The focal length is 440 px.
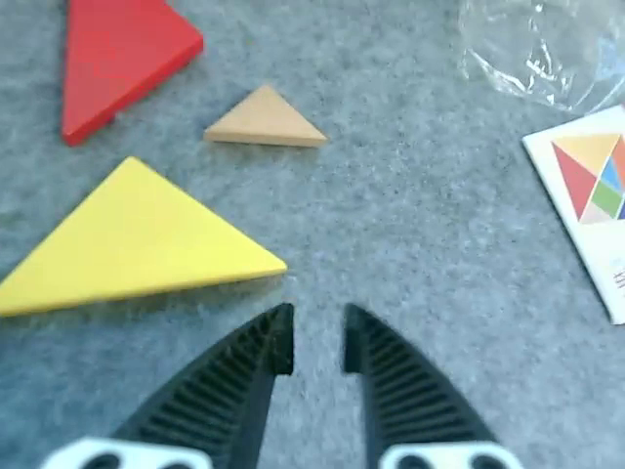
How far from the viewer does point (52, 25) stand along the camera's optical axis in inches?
6.92

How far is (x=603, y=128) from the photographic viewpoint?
0.804 feet

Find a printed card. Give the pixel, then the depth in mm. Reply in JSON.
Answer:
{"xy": [591, 195], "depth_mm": 227}

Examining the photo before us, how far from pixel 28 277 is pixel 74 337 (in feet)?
0.077

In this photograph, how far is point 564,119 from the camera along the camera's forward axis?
24.0cm

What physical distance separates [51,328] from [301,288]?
0.277ft

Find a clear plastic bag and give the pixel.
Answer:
(542,44)

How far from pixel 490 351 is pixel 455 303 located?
2.4cm

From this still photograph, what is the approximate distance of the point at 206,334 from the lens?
0.156m

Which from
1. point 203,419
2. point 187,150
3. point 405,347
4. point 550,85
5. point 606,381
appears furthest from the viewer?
point 550,85

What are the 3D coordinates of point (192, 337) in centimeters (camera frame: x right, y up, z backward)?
(-4.6, -3.6, -15.4)

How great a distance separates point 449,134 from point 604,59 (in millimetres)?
132

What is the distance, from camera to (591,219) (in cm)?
22.2

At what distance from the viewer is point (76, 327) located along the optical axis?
145 mm

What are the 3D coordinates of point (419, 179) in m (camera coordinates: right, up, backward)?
(0.044, 0.026, -0.202)

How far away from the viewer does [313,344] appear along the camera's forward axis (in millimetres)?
165

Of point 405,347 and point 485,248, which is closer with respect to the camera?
point 405,347

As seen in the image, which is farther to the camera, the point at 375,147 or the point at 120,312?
the point at 375,147

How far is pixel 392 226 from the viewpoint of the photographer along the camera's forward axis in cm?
19.1
